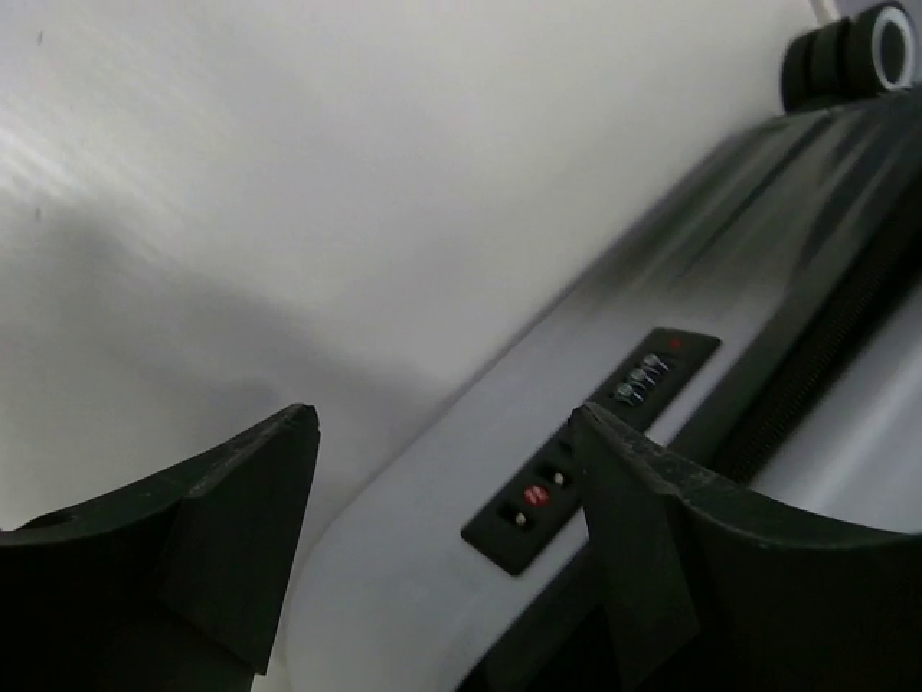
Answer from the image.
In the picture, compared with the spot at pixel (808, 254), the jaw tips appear lower.
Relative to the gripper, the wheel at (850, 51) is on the right.
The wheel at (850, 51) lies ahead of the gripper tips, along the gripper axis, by 252 mm.
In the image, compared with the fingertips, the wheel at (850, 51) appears higher.
